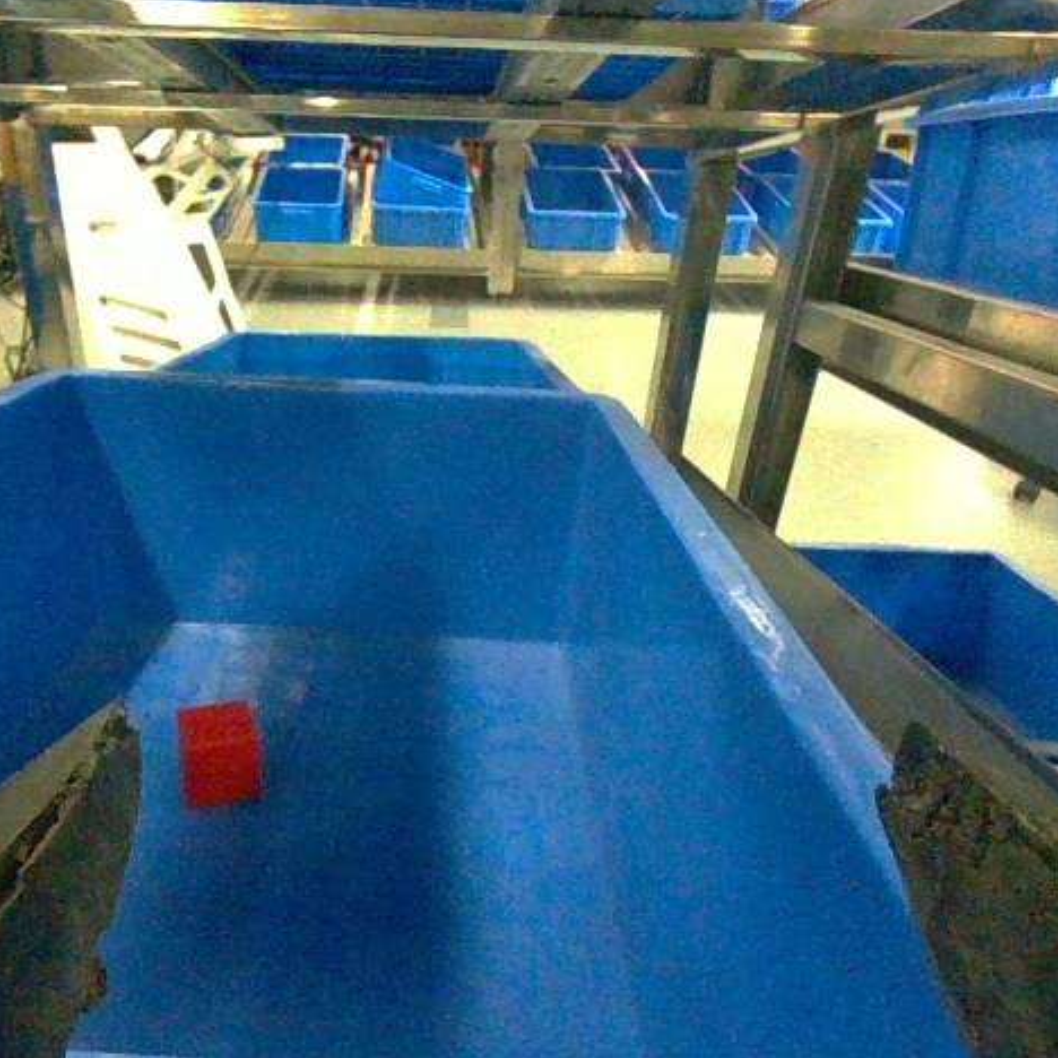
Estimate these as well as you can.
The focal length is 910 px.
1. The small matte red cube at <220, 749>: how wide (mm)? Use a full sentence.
To grasp the small matte red cube at <220, 749>, the gripper must open about 35 millimeters.
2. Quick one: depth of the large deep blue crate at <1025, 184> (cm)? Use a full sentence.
Looking through the camera, the large deep blue crate at <1025, 184> is about 78 centimeters away.
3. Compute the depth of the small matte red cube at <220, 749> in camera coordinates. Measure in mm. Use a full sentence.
The small matte red cube at <220, 749> is at a depth of 425 millimeters.
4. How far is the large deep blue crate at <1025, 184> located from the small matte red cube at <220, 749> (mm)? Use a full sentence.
Taking depth into account, the large deep blue crate at <1025, 184> and the small matte red cube at <220, 749> are 811 millimeters apart.
